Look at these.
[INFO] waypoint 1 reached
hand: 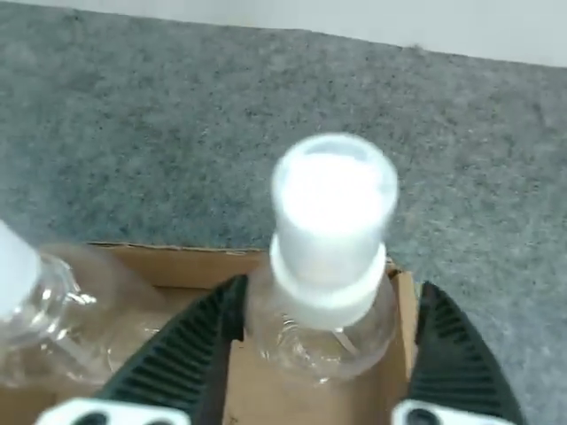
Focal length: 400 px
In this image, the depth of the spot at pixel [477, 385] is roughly 0.083 m.
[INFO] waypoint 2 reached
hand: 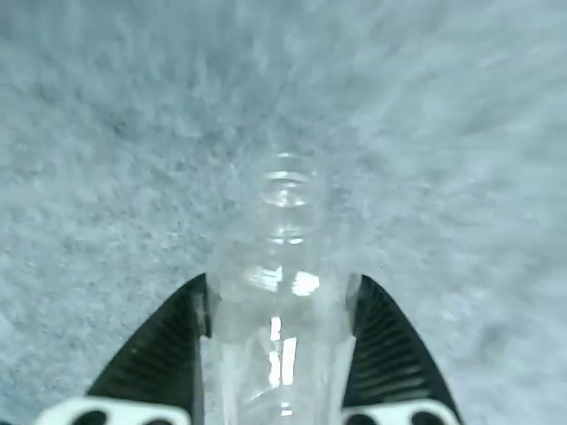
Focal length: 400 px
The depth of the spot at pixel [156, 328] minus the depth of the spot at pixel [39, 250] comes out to -0.060 m.
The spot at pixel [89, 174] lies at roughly 0.139 m from the camera.
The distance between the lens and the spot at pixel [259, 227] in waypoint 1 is 0.211 m.
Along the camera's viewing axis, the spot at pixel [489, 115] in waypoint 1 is 0.237 m out.
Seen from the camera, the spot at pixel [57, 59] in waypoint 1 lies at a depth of 0.264 m.
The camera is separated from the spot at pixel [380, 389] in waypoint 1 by 0.174 m.
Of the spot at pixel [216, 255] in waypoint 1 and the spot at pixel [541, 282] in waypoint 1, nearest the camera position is the spot at pixel [216, 255] in waypoint 1.
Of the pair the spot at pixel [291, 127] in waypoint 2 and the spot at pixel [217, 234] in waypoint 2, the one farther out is the spot at pixel [217, 234] in waypoint 2.
